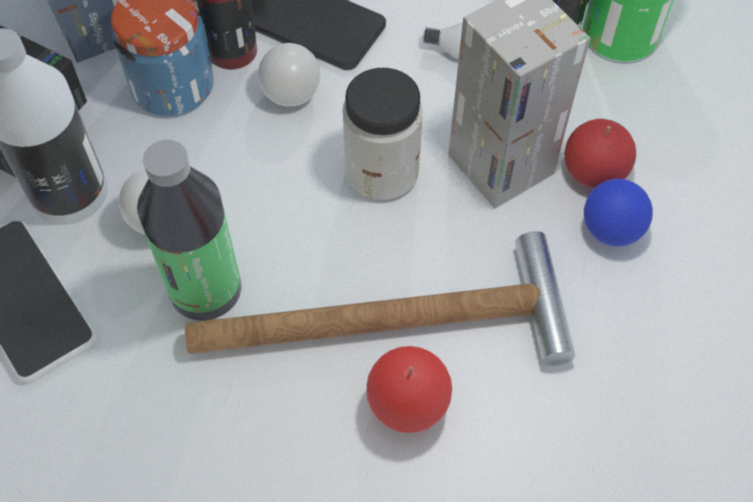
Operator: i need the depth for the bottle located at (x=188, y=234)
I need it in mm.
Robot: 718
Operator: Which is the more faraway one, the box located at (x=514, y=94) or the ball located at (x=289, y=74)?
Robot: ball
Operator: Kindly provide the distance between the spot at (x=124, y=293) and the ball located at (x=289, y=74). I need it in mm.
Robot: 238
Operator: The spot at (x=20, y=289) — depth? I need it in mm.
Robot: 837
